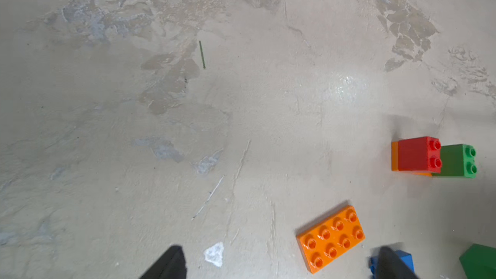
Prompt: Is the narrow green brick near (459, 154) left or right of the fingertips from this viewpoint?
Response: right

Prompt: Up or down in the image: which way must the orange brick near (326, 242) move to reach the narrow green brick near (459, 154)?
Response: up

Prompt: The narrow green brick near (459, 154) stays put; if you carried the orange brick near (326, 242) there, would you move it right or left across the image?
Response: right

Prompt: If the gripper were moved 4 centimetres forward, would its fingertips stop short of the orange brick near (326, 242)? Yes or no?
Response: yes

